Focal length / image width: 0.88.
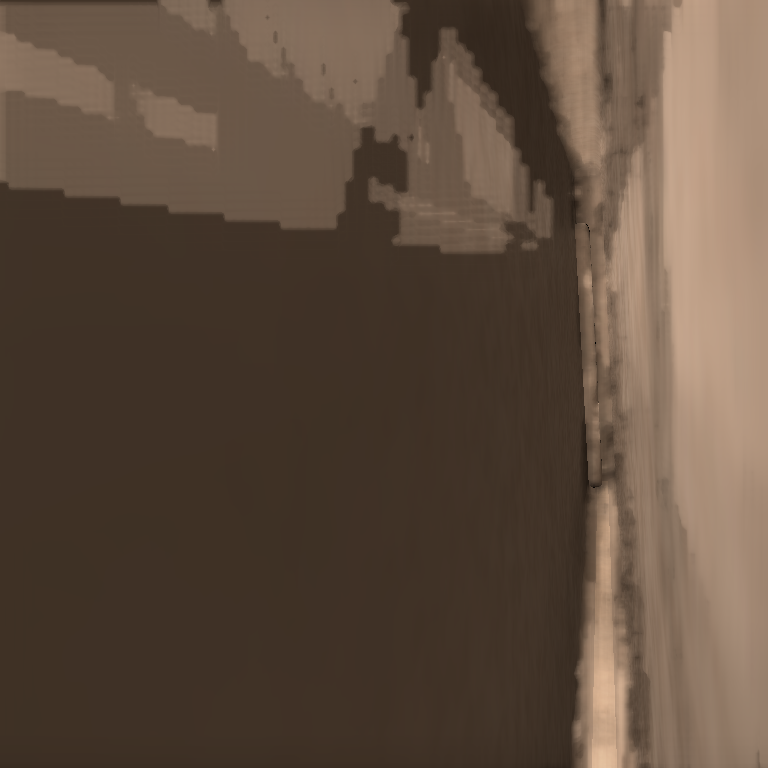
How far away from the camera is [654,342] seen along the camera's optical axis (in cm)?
23.0

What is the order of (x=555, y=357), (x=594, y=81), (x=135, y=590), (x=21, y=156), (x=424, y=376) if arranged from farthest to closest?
(x=594, y=81) → (x=555, y=357) → (x=424, y=376) → (x=135, y=590) → (x=21, y=156)

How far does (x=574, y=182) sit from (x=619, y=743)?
1977 mm

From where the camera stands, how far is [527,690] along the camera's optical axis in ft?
2.094

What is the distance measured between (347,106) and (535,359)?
650 millimetres

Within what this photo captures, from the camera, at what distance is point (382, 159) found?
28.3 centimetres

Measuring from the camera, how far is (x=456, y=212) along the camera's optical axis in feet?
1.395

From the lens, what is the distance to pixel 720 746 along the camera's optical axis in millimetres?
119

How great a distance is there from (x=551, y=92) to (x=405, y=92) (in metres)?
1.201

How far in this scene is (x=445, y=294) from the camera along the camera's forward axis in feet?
1.262

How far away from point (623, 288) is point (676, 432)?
39.7 centimetres

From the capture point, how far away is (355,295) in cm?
24.5

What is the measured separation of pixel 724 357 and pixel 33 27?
117 millimetres

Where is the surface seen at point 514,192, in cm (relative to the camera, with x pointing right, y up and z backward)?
(13.9, 20.4, -72.7)

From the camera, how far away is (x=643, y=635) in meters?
0.475

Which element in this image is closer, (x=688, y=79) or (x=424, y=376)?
(x=688, y=79)

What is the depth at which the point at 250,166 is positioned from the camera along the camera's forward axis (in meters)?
0.175

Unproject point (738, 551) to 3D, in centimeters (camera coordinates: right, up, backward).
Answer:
(4.8, -2.3, -9.2)

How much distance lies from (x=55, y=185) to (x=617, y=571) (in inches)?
77.03

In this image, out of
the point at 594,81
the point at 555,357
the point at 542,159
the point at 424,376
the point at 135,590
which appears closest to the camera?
the point at 135,590

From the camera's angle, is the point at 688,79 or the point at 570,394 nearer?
the point at 688,79

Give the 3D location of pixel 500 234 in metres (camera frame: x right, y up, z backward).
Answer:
(0.104, 0.134, -0.609)
